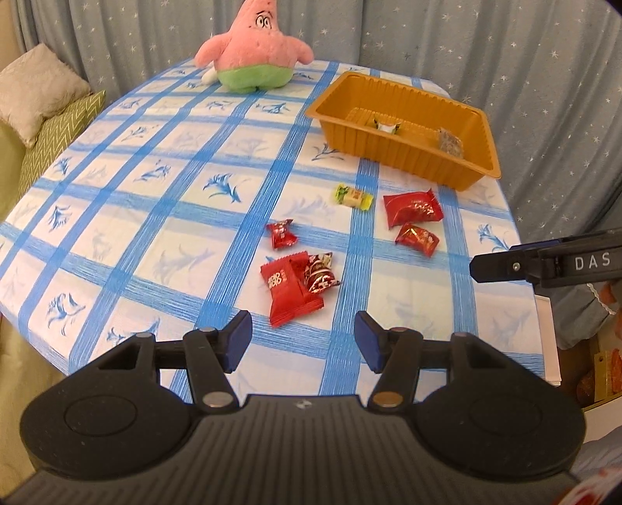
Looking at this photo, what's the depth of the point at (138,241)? 29.5cm.
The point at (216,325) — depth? I'd say 24.2cm.
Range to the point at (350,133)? Maybe 36.9cm.
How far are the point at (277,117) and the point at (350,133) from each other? Looks like 16.6cm.
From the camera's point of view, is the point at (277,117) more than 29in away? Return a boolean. false
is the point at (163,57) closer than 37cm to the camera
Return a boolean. false
